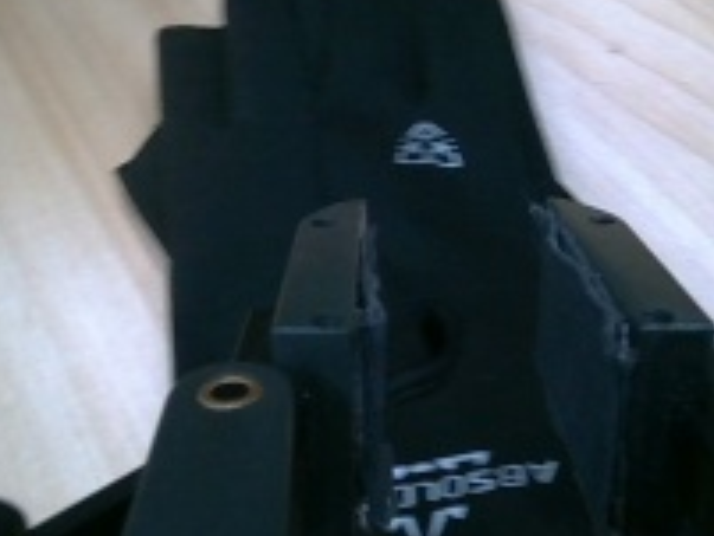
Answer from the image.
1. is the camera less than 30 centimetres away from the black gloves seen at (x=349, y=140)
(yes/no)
yes
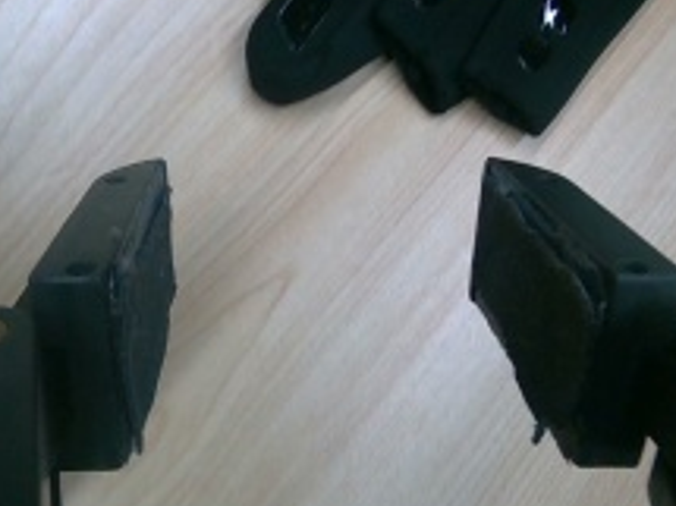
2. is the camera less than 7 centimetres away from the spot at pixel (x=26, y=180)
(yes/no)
no
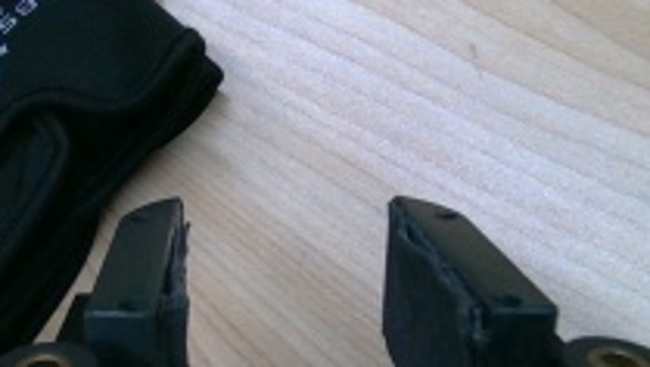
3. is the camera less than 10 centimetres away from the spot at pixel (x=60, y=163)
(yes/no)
no
